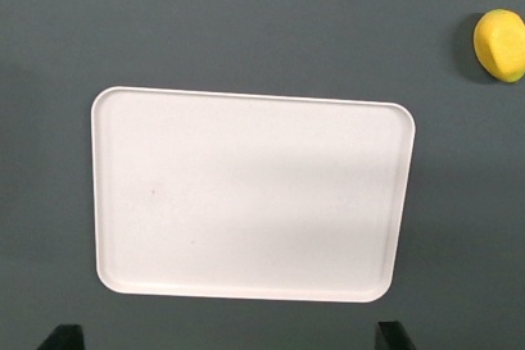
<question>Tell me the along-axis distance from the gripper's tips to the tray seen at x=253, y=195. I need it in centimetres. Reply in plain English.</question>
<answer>The forward offset of the tray seen at x=253, y=195 from the gripper's fingertips along the gripper's pointing direction is 38.6 centimetres.</answer>
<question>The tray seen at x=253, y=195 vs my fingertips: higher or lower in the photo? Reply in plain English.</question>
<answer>The tray seen at x=253, y=195 is higher in the photo.</answer>
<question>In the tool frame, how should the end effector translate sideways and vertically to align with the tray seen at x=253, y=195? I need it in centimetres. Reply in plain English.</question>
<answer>The in-plane displacement from the gripper axis to the tray seen at x=253, y=195 amounts to 0.4 centimetres right and 4.5 centimetres down.</answer>
